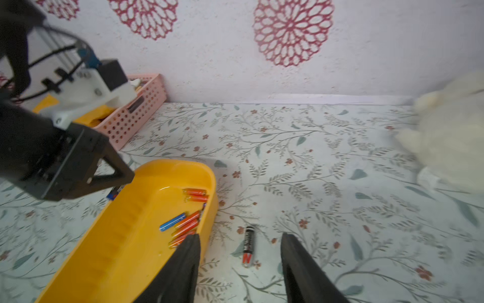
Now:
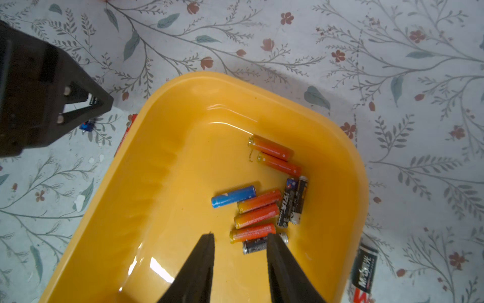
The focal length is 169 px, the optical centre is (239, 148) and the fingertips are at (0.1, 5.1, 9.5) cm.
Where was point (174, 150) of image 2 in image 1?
[142, 206]
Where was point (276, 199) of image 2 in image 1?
[196, 216]
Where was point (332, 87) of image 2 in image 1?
[227, 158]
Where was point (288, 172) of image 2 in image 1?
[204, 201]
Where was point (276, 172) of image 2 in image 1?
[198, 203]
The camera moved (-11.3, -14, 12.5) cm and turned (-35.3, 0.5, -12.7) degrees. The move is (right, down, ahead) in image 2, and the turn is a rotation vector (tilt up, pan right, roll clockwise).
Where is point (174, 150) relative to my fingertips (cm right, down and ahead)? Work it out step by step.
In image 1: (142, 206)
Lens distortion: small, but non-square pixels can throw off triangulation
Estimated depth ≈ 16.7 cm
Right of the camera = (x - centre x) · depth / focal length = (174 - 239) · 16.7 / 169 = -6.4 cm
Down from the camera = (y - centre y) · depth / focal length = (150 - 148) · 16.7 / 169 = 0.2 cm
Offset = (right, down, depth) - fingertips = (-6.4, 0.2, 16.7) - (0.1, 5.1, 9.5) = (-6.5, -4.9, 7.2) cm
If I closed now, would that point be between the fingertips? no
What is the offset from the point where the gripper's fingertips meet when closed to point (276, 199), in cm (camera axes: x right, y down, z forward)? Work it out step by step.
In image 1: (196, 216)
Lens distortion: small
Without the rotation = (196, 216) rotated by (35.3, -0.5, 12.7) degrees = (194, 98)
Shift in y = 98 - 199 = -101 px
Pixels from centre = 98 - 148 = -50 px
Depth = (focal length · move down - pixels from centre · move ahead) / shift = (169 · (-14) - (-50) · 12.5) / (-101) = (-2366 - (-625)) / (-101) = -1741 / (-101) = 17.2 cm
Right of the camera ≈ 3.7 cm
Down from the camera ≈ 4.9 cm
Offset = (right, down, depth) - fingertips = (3.7, 4.9, 17.2) - (0.1, 5.1, 9.5) = (3.6, -0.2, 7.7) cm
If I closed now, would that point be between the fingertips? no
